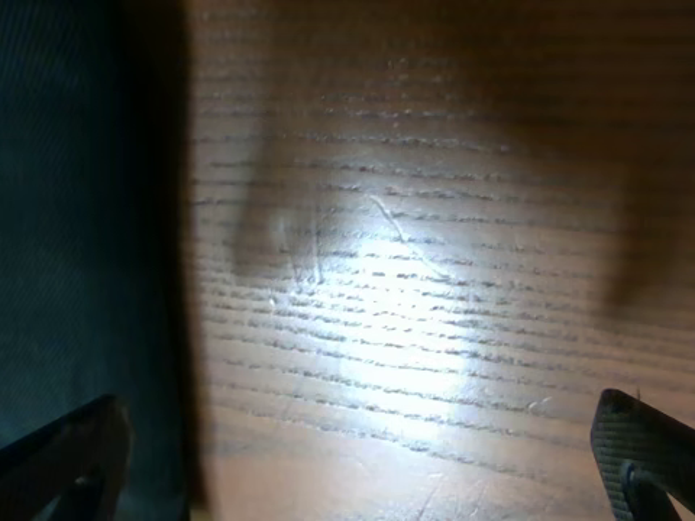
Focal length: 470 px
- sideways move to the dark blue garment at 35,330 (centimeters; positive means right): -9
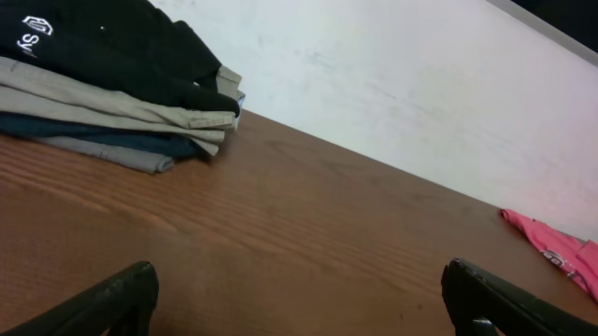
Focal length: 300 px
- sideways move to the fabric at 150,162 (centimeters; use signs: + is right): -17
